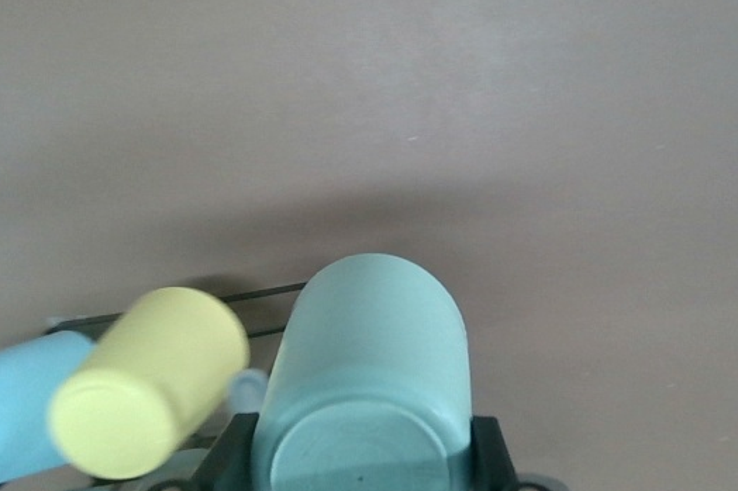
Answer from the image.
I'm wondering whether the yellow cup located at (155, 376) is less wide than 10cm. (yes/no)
Yes
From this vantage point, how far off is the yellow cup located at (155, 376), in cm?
25.5
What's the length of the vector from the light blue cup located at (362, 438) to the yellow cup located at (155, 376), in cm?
16.5
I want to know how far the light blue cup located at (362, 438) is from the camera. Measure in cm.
13.0
